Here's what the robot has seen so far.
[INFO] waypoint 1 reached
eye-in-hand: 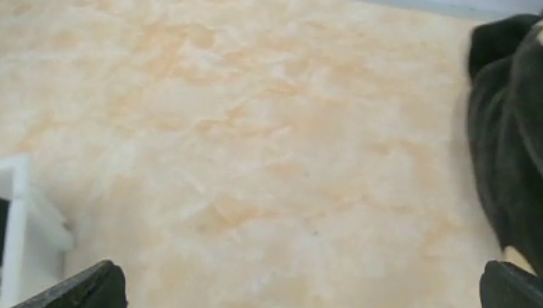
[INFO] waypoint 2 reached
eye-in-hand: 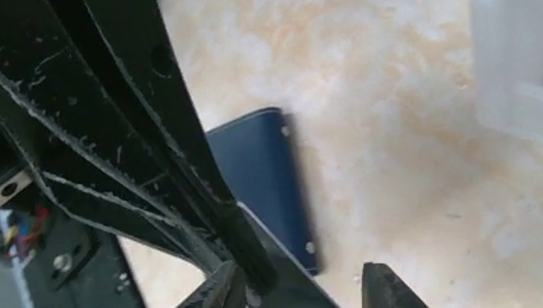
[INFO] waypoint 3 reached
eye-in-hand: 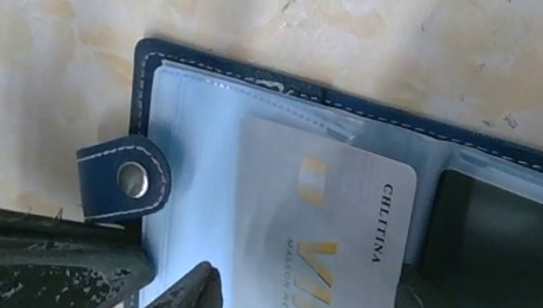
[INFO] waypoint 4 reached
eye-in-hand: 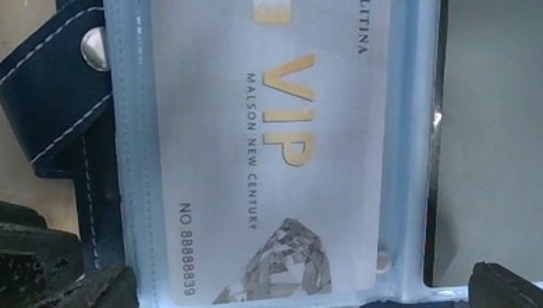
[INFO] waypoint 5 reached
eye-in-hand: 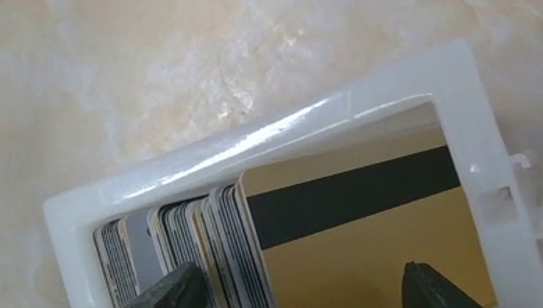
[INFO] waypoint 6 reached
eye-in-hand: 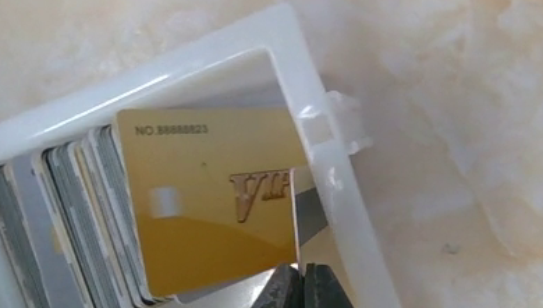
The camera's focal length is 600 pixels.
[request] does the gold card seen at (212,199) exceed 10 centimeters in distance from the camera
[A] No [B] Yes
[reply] [B]
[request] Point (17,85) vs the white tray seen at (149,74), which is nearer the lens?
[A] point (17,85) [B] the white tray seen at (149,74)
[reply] [B]
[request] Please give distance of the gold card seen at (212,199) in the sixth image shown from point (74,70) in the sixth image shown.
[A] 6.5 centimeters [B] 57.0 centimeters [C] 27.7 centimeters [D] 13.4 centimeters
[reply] [D]
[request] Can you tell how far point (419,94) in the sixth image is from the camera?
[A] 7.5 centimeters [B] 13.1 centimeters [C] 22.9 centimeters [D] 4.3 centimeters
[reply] [C]
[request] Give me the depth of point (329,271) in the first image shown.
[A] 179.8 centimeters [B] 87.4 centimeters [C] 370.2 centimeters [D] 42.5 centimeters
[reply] [D]
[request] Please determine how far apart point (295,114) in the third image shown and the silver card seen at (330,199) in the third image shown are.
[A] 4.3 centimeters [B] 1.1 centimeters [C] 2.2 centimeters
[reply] [C]
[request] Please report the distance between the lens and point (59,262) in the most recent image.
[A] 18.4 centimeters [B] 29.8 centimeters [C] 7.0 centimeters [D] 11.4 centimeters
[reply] [A]
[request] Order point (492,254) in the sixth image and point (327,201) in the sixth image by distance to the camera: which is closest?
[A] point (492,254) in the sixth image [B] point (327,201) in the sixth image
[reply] [B]
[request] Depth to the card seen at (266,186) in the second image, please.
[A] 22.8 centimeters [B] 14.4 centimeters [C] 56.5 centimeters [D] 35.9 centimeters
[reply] [D]
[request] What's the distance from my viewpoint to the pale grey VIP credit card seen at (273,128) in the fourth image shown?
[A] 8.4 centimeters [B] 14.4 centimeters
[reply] [B]
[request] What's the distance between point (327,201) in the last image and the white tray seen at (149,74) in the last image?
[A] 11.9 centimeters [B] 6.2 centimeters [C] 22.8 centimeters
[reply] [B]
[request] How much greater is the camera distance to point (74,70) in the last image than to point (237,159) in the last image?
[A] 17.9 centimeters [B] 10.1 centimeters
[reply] [B]
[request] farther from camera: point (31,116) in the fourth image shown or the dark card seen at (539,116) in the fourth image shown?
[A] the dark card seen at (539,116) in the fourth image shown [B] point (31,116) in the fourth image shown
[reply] [A]
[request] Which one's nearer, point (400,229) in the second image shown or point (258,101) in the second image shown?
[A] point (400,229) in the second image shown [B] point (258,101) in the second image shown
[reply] [A]
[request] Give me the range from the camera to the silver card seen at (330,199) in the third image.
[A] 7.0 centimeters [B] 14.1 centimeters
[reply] [B]
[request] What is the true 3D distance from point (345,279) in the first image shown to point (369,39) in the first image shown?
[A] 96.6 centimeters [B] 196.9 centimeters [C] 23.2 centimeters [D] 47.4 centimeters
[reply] [C]
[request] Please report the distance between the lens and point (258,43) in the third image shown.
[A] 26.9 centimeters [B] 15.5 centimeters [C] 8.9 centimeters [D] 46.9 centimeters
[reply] [B]
